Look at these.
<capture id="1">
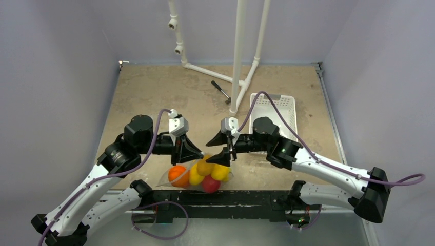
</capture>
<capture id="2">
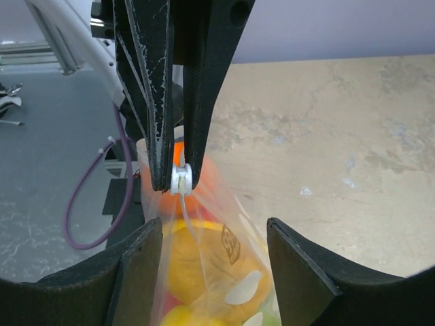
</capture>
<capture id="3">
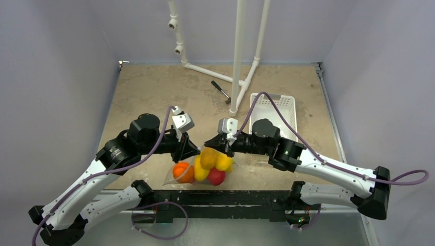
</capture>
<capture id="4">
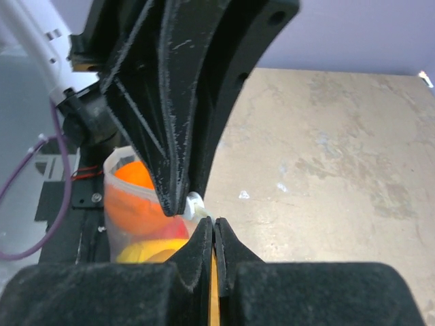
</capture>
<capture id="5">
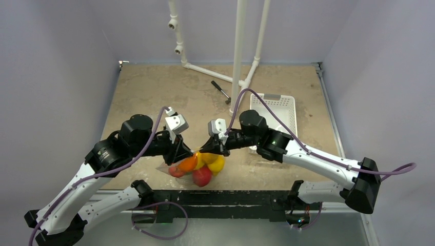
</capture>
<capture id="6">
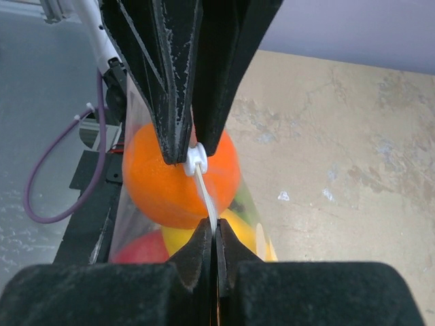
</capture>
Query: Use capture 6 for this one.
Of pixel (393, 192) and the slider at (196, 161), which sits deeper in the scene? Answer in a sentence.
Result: Of the pair pixel (393, 192) and the slider at (196, 161), the one farther out is pixel (393, 192).
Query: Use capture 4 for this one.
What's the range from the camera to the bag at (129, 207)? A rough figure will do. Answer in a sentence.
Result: By my estimate, the bag at (129, 207) is 25 cm from the camera.
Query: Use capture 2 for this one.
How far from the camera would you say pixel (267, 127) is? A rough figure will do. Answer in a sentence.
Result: The depth at pixel (267, 127) is 54 cm.
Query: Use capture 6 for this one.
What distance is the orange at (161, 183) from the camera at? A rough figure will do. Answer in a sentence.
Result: In camera coordinates, the orange at (161, 183) has a depth of 16 cm.
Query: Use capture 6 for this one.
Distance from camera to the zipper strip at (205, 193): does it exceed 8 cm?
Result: Yes.
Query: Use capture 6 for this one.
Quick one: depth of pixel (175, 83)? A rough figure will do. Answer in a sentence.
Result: The depth of pixel (175, 83) is 11 cm.
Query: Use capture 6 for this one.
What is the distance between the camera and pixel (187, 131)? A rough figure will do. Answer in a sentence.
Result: Pixel (187, 131) has a depth from the camera of 13 cm.
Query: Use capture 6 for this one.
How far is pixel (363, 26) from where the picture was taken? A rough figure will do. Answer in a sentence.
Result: The camera sees pixel (363, 26) at a depth of 59 cm.
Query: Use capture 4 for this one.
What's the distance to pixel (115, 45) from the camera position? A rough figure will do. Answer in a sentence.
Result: The camera sees pixel (115, 45) at a depth of 14 cm.
